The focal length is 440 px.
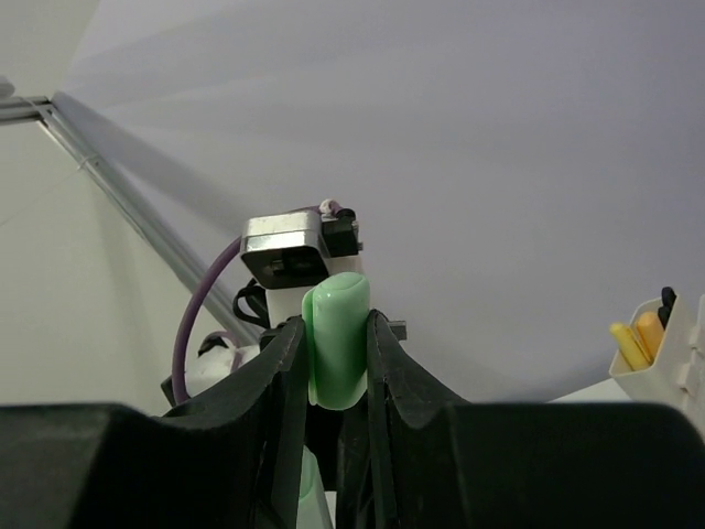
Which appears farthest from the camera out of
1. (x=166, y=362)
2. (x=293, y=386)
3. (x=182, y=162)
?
(x=166, y=362)

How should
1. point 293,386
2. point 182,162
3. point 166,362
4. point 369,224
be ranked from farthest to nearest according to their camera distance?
point 166,362
point 182,162
point 369,224
point 293,386

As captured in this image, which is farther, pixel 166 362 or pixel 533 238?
pixel 166 362

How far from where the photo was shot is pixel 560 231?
1.855ft

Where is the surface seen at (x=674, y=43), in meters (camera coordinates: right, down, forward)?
(0.333, -0.233, 0.448)

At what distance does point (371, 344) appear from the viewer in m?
0.121

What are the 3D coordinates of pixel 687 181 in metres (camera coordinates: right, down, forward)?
(0.382, -0.099, 0.493)

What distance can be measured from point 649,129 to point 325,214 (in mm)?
450

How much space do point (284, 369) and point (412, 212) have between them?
1.787 feet

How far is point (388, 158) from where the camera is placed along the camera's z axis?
23.63 inches

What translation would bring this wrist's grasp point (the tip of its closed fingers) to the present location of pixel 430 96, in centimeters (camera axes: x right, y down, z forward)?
(10.0, -23.5, 39.8)

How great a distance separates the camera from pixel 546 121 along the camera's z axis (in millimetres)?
518

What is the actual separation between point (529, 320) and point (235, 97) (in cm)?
53.5

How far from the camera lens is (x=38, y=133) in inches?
25.64

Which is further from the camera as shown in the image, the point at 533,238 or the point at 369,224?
the point at 369,224

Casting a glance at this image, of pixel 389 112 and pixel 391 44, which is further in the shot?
pixel 389 112

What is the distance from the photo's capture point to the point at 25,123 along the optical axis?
0.640 metres

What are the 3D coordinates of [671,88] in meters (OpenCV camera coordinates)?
(0.341, -0.193, 0.464)

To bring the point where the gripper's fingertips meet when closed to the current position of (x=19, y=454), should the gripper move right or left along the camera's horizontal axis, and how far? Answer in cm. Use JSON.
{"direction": "left", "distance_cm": 1.9}

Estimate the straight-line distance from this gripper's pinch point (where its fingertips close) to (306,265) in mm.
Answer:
81

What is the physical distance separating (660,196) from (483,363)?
336mm

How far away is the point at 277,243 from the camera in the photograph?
213 millimetres

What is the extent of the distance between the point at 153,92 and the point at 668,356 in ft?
2.428

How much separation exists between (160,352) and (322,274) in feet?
2.714

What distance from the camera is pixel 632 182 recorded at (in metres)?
0.513

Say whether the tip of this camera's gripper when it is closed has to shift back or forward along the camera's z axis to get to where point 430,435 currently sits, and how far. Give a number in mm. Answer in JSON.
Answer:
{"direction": "back", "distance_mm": 107}

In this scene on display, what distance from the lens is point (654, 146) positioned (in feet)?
1.608
